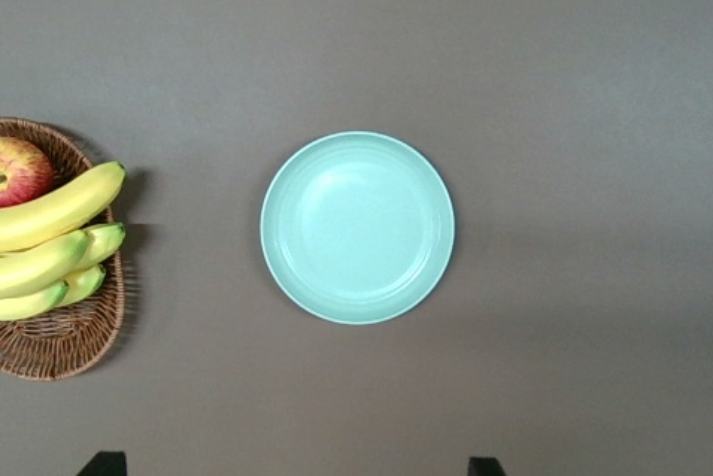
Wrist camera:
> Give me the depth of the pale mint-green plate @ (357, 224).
About 0.606 m.
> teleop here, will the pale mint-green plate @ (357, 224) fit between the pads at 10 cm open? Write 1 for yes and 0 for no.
0
